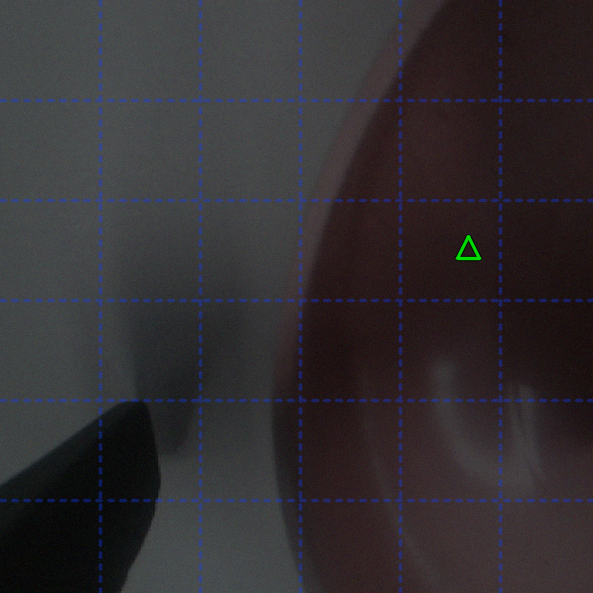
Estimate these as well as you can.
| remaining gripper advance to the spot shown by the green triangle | 0.7 cm |
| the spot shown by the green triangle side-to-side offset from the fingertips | 1.8 cm to the right |
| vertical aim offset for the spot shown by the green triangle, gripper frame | 3.6 cm up |
